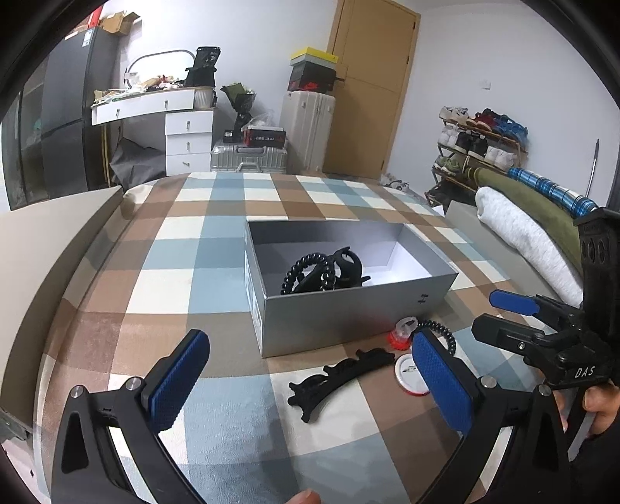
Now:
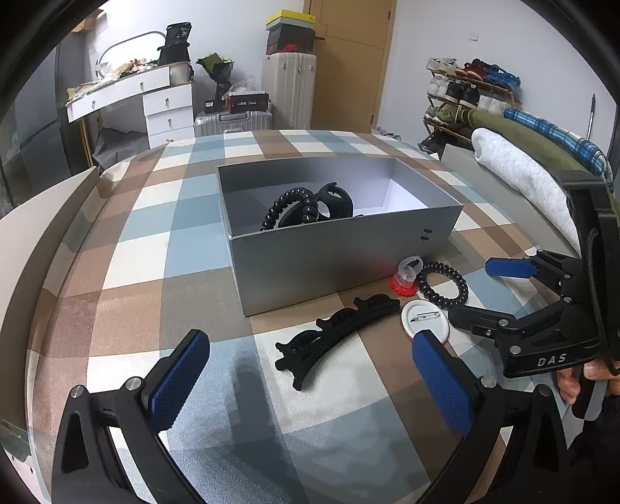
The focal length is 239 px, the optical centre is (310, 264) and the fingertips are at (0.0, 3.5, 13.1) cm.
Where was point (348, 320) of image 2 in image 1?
[350, 368]
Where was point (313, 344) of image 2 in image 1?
[320, 386]
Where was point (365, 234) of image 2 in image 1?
[371, 299]
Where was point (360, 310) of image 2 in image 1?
[360, 360]
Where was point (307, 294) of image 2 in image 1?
[316, 343]
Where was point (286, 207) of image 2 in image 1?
[307, 268]
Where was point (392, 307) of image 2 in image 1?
[387, 359]
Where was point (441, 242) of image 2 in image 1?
[436, 303]
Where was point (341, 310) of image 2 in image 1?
[345, 360]
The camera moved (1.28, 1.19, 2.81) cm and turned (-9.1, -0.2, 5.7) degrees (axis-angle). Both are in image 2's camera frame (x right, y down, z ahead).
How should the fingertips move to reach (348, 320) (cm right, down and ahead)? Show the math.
Same point in image 1: (350, 368)
Lens distortion: small
Without the rotation = (350, 368) rotated by (9.1, 0.2, -5.7) degrees = (357, 321)
Shift in x = 357 - 348 = 9 px, too small to triangulate
Depth ~ 14.4 cm
Right of the camera = (x - centre x) * depth / focal length = (348 - 310) * 14.4 / 239 = 2.3 cm
Down from the camera = (y - centre y) * depth / focal length = (320 - 264) * 14.4 / 239 = 3.4 cm
From the fingertips = (right, down, depth) - fingertips = (2.3, 3.4, 14.4) - (0.0, 3.5, 13.1) = (2.3, -0.1, 1.3) cm
Between the fingers? maybe
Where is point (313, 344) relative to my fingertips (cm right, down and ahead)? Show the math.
Same point in image 1: (320, 386)
Lens distortion: too large to triangulate
Depth ~ 13.0 cm
Right of the camera ~ 0.2 cm
Down from the camera ~ 4.5 cm
From the fingertips = (right, down, depth) - fingertips = (0.2, 4.5, 13.0) - (0.0, 3.5, 13.1) = (0.2, 1.0, -0.1) cm
Between the fingers? maybe
